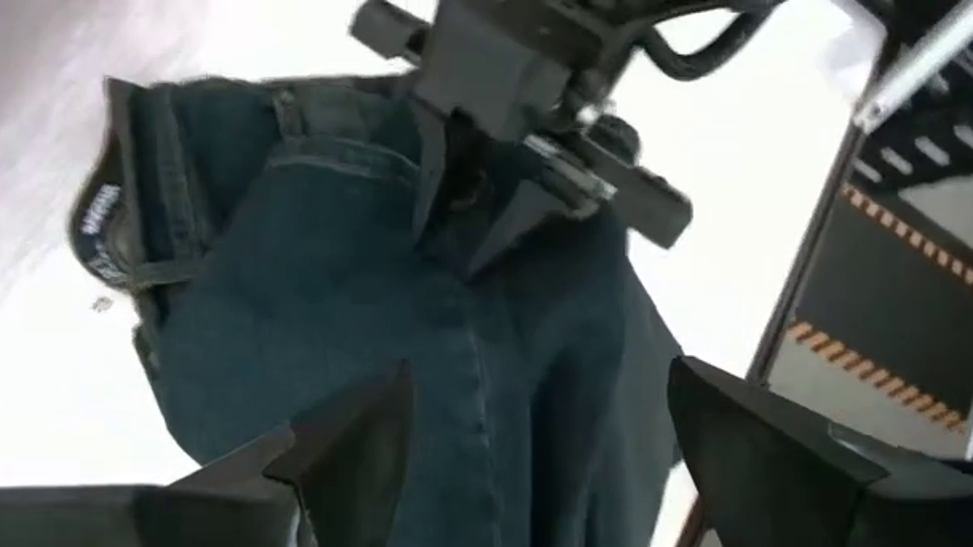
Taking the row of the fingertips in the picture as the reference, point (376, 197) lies above it.
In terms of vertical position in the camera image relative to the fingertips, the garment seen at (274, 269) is further up.
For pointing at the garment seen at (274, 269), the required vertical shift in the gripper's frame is down.
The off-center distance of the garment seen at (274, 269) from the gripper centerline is 13.2 cm left.
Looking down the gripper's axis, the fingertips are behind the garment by 17.5 cm.
